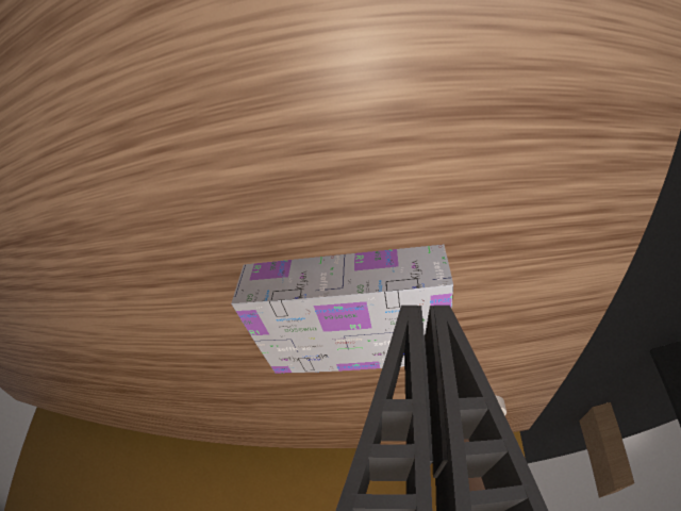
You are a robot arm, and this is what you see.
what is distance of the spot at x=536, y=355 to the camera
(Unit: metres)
0.359 metres.

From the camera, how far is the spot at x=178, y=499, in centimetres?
61.7 centimetres.

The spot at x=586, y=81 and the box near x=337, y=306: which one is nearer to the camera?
The spot at x=586, y=81.

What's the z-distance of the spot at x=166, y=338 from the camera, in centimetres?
36.4 centimetres.

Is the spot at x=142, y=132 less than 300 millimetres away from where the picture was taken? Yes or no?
Yes.

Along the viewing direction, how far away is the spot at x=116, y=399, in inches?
20.9 inches.

